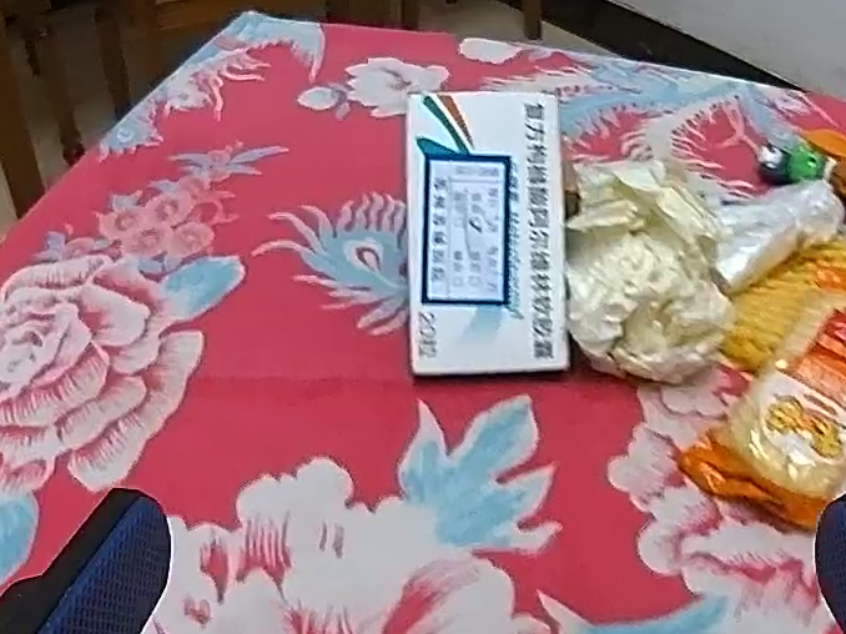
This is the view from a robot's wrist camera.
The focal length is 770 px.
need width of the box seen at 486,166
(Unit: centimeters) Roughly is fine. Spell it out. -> five centimetres
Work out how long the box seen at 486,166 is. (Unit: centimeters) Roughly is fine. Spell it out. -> nine centimetres
